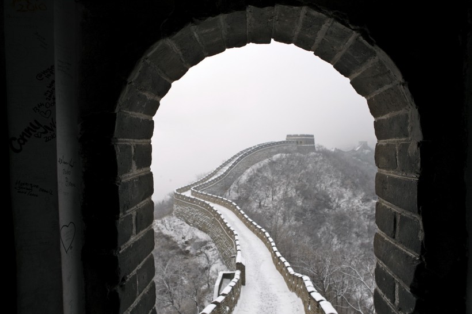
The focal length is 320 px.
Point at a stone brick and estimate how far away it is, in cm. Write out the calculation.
Pixel: (395, 259)
Edges: (373, 237), (414, 277)
Span in pixels = sqrt((414 - 373)**2 + (277 - 237)**2) = 57 px
Actual span ~ 22.0 cm
Distance = focal length * actual span / span in pixels = 320 * 22.0 / 57 = 123.5 cm
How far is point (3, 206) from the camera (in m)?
1.194
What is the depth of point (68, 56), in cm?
124.1
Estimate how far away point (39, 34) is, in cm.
119.9
